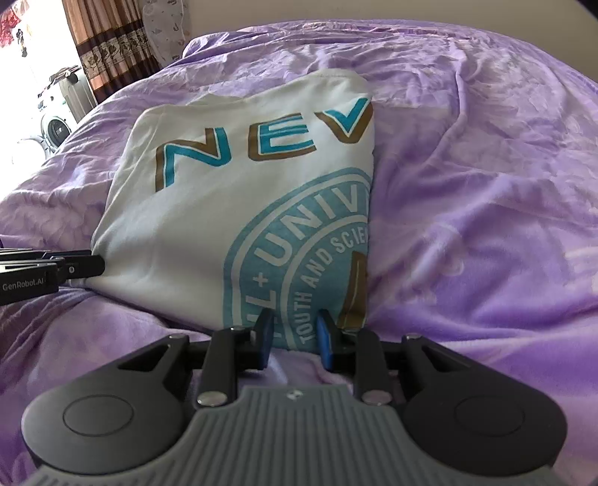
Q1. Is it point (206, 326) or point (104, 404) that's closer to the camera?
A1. point (104, 404)

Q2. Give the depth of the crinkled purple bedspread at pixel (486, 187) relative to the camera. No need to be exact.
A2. 17 cm

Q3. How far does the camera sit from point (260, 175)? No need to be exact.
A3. 18 cm

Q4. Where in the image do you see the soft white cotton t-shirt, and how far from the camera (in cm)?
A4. (239, 209), 16 cm

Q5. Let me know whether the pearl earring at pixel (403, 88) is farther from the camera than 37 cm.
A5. not in view

